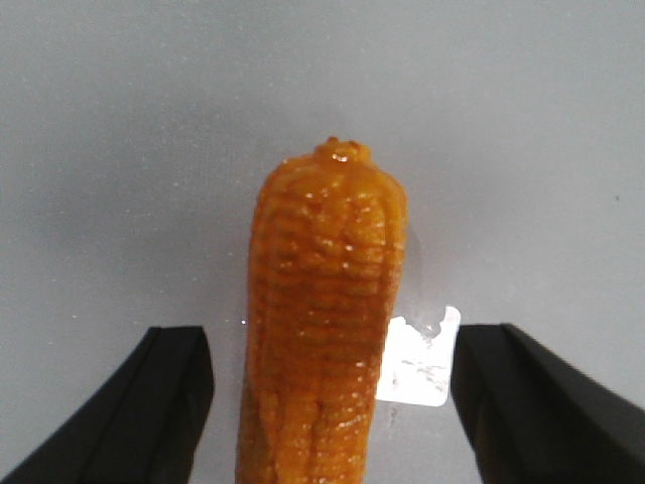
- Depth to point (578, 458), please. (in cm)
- 7.3 centimetres.
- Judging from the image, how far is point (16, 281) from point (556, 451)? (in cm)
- 16.9 centimetres.
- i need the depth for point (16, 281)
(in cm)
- 17.1 centimetres.
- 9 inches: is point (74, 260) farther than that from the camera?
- No.
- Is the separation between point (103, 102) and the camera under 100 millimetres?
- No.
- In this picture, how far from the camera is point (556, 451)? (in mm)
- 75 millimetres.
